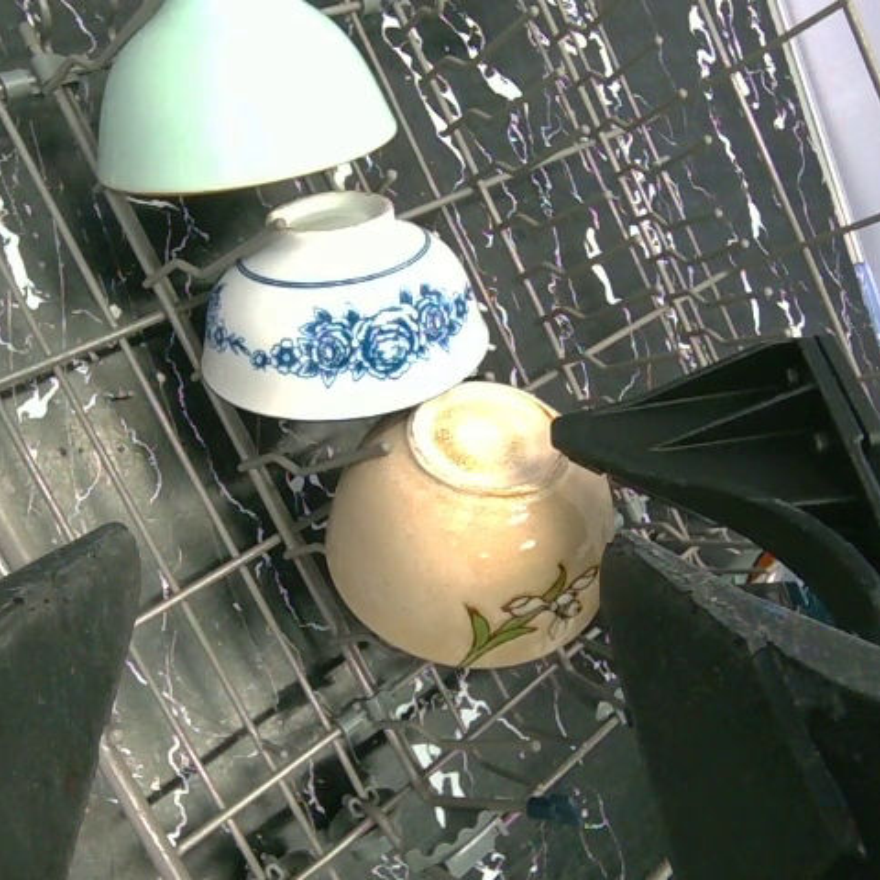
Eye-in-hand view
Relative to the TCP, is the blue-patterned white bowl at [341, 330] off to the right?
No
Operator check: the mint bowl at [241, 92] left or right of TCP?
Left
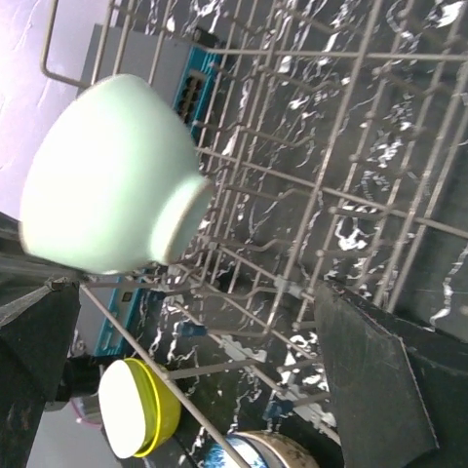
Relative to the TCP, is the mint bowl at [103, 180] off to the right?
No
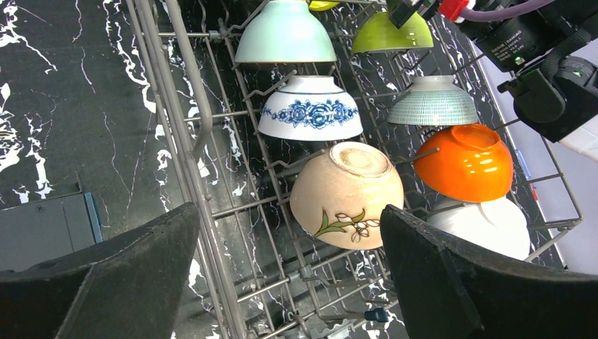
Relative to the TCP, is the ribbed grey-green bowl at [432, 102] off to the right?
Yes
